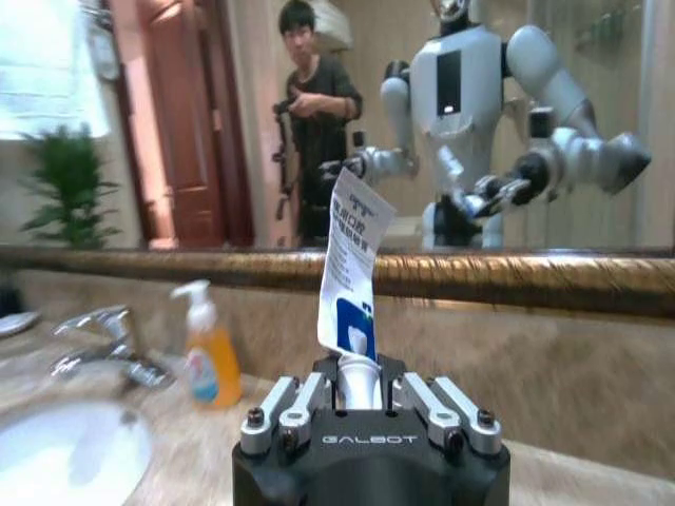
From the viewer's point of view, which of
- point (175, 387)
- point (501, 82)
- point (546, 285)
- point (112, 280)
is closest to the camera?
point (546, 285)

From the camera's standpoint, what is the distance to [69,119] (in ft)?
4.54

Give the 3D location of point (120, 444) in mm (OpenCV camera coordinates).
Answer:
(-340, 215, 525)

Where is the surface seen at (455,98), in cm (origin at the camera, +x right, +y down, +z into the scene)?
(35.1, -36.9, 104.9)

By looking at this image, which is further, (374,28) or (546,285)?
(374,28)

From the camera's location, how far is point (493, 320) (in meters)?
0.39

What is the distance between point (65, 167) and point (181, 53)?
4.846 ft

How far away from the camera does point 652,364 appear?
32.6cm

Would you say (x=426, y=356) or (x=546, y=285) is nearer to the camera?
(x=546, y=285)

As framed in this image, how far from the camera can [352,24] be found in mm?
2696

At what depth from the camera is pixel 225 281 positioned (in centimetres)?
59.9

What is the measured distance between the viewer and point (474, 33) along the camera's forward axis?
1.02 metres

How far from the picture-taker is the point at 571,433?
0.37 m

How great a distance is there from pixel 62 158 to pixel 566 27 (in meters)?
2.67

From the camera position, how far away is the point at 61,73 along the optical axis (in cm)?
137.1

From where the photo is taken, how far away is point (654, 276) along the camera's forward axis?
0.995 ft

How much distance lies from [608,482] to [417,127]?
3.192 ft

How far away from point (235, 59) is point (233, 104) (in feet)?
0.74

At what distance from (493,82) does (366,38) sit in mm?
1884

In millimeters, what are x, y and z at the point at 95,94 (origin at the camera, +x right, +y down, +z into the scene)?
(-1048, -527, 1455)

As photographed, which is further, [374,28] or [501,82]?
[374,28]

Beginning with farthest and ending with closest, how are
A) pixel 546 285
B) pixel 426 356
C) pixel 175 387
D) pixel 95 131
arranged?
pixel 95 131 → pixel 175 387 → pixel 426 356 → pixel 546 285

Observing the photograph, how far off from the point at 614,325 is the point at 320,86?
181.6 centimetres
